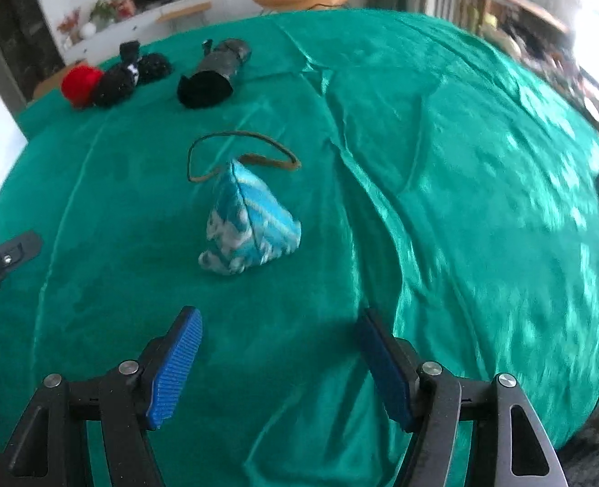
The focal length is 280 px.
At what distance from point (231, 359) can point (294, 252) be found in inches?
2.28

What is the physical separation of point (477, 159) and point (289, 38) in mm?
294

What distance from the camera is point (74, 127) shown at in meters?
0.24

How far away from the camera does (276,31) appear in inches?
13.22

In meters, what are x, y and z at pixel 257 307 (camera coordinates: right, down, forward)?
(-0.018, 0.028, 0.122)

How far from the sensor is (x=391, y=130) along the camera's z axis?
18.5 cm

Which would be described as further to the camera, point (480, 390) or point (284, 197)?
point (284, 197)

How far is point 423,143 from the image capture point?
0.583ft

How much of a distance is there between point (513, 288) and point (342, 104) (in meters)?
0.18

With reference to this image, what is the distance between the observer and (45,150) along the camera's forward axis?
0.737 ft

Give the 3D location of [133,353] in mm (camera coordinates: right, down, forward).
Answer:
(-78, 53, 109)

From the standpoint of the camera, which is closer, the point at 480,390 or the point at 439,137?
the point at 480,390

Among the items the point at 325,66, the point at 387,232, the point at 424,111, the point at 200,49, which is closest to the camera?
the point at 387,232

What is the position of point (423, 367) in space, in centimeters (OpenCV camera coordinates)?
(3.9, 3.8, 7.5)

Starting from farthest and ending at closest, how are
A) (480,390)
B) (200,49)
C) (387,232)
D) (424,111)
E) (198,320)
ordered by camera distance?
1. (200,49)
2. (424,111)
3. (387,232)
4. (198,320)
5. (480,390)

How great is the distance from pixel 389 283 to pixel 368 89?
0.603 feet

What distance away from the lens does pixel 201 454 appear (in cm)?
8.6

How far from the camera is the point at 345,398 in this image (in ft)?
0.33

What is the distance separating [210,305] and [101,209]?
11.4cm

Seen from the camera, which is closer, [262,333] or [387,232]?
[262,333]

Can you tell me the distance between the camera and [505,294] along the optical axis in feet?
0.38

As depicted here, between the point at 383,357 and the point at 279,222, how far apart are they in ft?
0.23

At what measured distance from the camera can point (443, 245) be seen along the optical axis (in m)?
0.13
